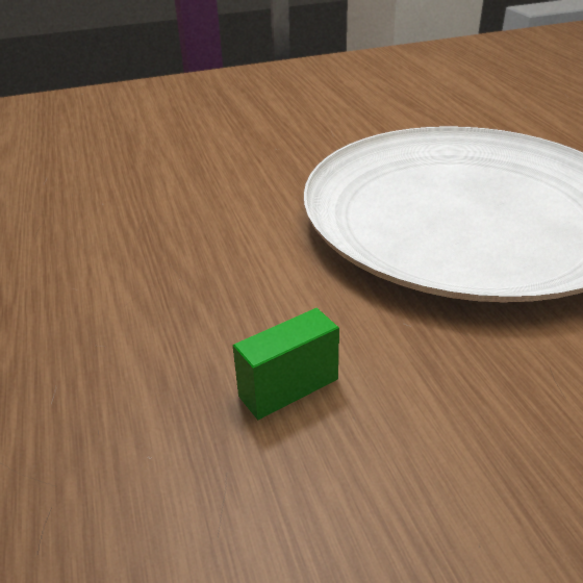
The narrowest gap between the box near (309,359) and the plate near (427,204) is 0.07 m.
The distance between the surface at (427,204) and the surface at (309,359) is 0.24 m.
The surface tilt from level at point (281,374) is 90°.
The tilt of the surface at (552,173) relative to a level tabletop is 21°.
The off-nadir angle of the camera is 52°.
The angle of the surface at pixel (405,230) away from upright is 90°.
